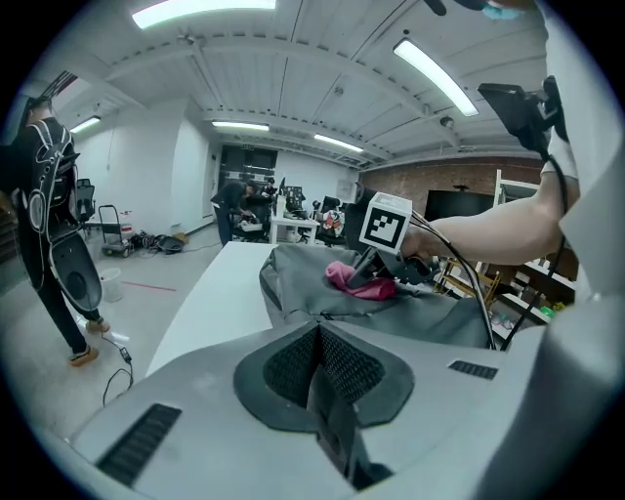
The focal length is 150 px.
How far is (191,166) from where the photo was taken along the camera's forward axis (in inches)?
93.51

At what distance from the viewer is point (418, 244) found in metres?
0.22

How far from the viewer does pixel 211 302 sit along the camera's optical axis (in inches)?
10.45

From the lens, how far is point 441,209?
2.08 m

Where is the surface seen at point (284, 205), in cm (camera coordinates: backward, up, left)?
(-173.9, 53.8, 38.5)

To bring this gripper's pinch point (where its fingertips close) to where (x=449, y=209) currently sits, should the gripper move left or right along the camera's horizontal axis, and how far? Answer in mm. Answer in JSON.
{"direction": "right", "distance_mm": 2231}

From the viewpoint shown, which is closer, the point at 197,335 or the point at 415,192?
the point at 197,335

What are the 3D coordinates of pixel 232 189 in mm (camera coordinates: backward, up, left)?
(-2002, 916, 1277)

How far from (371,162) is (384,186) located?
3.644 feet

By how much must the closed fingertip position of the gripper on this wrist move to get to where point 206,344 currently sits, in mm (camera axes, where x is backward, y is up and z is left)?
(-67, -96, 180)

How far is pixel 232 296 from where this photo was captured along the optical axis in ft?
1.00

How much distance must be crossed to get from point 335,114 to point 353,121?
1.335 ft

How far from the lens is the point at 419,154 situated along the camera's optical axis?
277.0cm

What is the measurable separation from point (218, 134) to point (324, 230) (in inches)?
168.39

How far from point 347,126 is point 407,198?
2.22 meters

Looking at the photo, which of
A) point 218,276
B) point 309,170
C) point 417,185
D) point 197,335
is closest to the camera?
point 197,335

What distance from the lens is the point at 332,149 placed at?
3.77 m

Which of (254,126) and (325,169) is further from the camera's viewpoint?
(325,169)

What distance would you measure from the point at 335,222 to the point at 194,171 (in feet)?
10.97

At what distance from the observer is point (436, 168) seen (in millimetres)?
2409

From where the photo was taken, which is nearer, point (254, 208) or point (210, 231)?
point (254, 208)

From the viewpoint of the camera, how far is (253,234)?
7.046ft

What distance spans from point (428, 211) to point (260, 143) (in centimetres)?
470.3

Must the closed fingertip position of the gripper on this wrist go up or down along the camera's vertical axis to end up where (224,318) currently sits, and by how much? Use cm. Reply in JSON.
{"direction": "down", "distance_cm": 7.7}

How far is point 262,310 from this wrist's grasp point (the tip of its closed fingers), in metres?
0.23

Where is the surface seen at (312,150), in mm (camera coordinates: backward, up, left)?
(-4175, 3133, 137)

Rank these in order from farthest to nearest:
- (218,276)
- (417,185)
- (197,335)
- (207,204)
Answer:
1. (207,204)
2. (417,185)
3. (218,276)
4. (197,335)
